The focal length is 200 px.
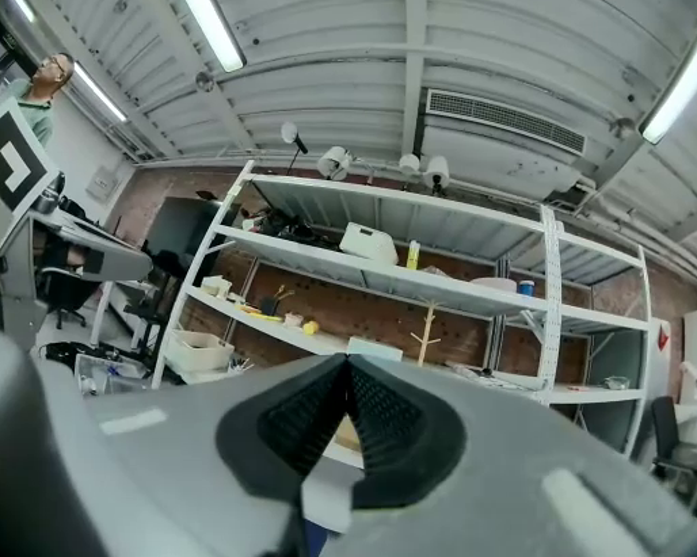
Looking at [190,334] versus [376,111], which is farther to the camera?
[376,111]

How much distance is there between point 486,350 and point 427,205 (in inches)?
42.39

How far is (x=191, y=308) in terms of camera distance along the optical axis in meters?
1.746

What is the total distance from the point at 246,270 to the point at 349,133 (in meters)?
1.658

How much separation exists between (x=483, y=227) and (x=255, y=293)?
1742 mm

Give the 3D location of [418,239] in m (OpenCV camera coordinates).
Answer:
(0.514, -0.283, 1.433)

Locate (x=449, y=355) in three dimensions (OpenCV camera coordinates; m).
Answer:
(0.710, 0.561, 1.341)

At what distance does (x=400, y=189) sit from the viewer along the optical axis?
67.90 inches

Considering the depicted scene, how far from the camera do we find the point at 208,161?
215.6cm

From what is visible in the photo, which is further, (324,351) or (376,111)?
(376,111)

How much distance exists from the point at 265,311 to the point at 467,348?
136.9 centimetres

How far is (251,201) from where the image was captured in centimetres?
195.0

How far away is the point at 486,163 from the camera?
49.39 inches

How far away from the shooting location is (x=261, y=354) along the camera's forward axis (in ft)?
5.044

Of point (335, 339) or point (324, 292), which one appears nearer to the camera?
point (335, 339)

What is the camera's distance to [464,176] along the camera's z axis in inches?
57.95

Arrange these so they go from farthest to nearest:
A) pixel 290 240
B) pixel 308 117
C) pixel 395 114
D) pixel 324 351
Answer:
1. pixel 308 117
2. pixel 395 114
3. pixel 290 240
4. pixel 324 351

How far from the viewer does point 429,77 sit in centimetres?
100.8

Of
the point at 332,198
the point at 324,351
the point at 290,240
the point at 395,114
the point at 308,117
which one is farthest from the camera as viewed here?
the point at 308,117

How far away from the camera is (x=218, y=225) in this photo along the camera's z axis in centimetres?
112.9

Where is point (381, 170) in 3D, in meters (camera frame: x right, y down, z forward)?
(0.300, -0.969, 1.663)

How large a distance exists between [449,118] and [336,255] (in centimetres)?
126.2

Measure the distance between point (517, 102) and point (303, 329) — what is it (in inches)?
82.72
